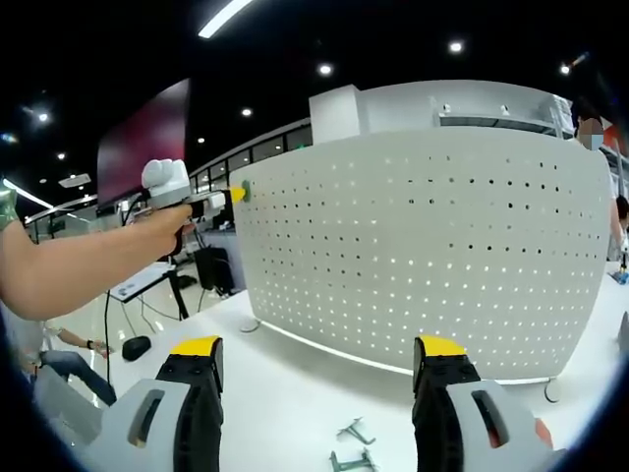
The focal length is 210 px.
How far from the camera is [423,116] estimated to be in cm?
202.8

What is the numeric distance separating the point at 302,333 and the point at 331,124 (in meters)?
2.71

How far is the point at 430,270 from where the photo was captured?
0.768ft

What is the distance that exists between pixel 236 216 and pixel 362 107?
271.4 centimetres

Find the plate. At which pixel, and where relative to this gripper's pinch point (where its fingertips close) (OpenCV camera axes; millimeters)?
(423,256), offset (120, -39, 109)

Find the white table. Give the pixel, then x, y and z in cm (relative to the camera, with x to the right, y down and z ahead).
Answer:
(295, 383), at (-3.8, 24.0, 29.4)

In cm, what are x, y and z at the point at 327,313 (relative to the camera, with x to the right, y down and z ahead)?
(1.7, 12.3, 35.0)

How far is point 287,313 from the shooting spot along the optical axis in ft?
1.36

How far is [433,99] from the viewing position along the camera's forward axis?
142.6 cm

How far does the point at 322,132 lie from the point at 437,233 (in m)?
2.76

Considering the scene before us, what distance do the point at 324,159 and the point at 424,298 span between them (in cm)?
23.7

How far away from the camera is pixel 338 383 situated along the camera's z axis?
11.32 inches

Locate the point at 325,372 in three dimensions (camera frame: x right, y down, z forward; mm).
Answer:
(14, 229, 318)

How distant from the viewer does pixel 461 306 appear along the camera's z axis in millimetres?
216

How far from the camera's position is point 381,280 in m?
0.28

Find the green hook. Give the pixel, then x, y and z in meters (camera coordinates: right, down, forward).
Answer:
(247, 190), at (-0.143, -0.107, 0.396)

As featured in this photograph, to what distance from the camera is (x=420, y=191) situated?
0.722ft

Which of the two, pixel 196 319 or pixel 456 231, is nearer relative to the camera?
pixel 456 231

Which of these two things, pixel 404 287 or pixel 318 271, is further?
pixel 318 271

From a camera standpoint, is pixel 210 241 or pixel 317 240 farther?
pixel 210 241
